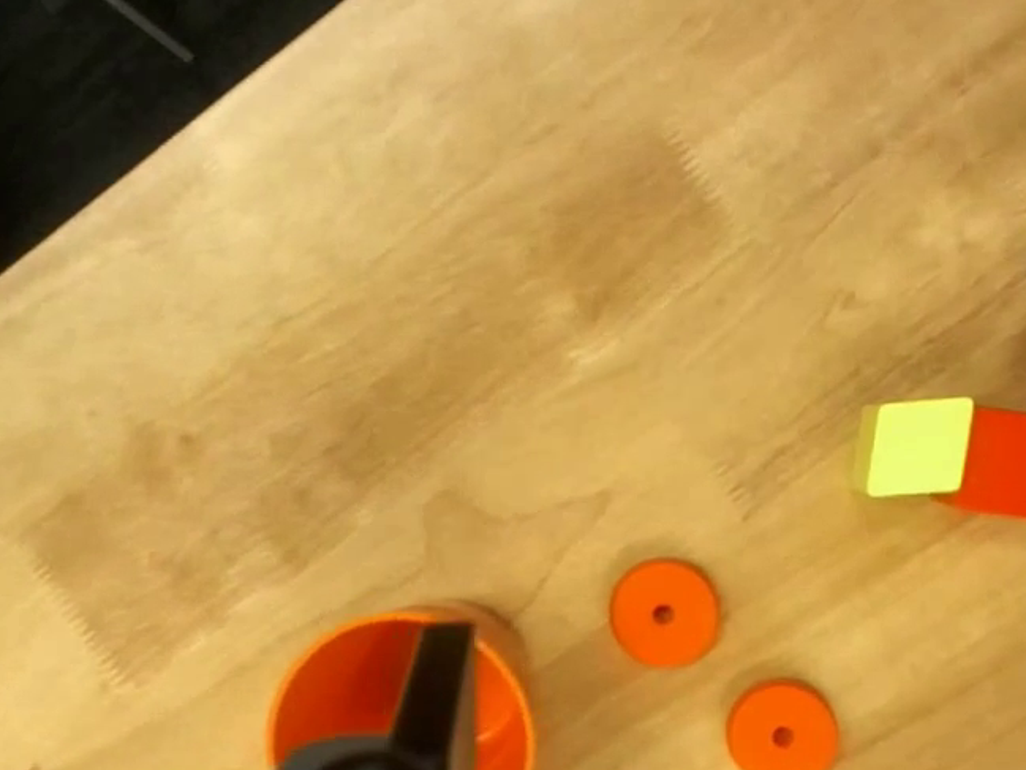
<question>Which way must the yellow block located at <911, 435> move to reach the orange cup located at <342, 685>, left or right?
A: right
B: left</question>
<answer>B: left</answer>
<question>In the photo, compared with the orange cup located at <342, 685>, is the yellow block located at <911, 435> down or up?
A: up
B: down</question>
<answer>A: up</answer>
<question>With fingers that open to 44 mm, is the yellow block located at <911, 435> narrow enough for the gripper to close around it?
A: No
B: Yes</question>
<answer>B: Yes</answer>
